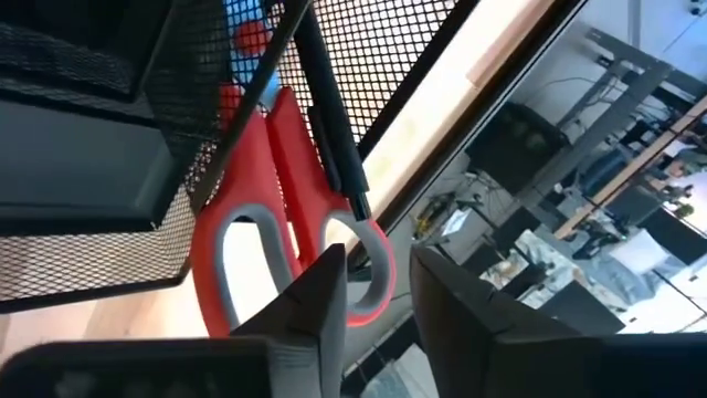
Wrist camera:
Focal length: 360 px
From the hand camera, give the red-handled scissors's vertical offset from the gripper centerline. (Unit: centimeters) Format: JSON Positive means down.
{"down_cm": -2.6}
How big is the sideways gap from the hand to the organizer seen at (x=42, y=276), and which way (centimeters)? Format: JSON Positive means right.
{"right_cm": -19.1}
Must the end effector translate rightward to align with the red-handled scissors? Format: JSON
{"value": false}
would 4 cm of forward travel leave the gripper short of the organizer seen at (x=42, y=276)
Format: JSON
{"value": true}
